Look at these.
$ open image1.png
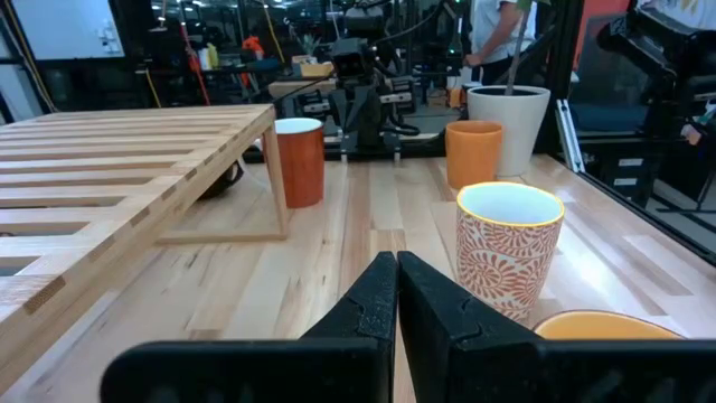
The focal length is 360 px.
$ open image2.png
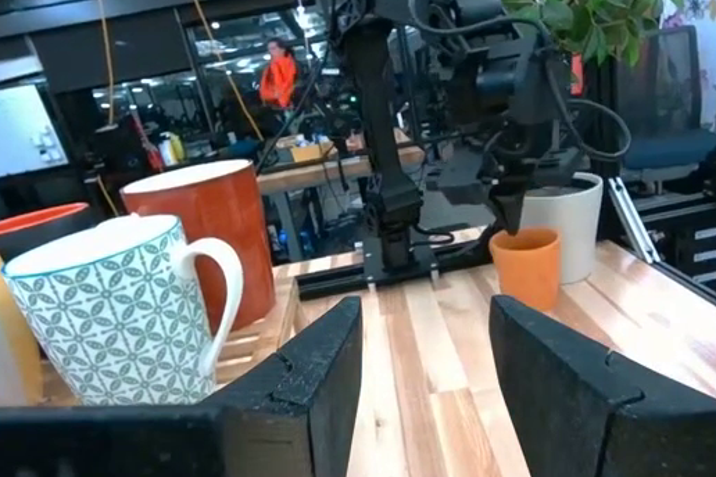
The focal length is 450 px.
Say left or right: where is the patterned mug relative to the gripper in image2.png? left
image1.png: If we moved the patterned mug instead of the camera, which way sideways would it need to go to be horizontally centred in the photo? left
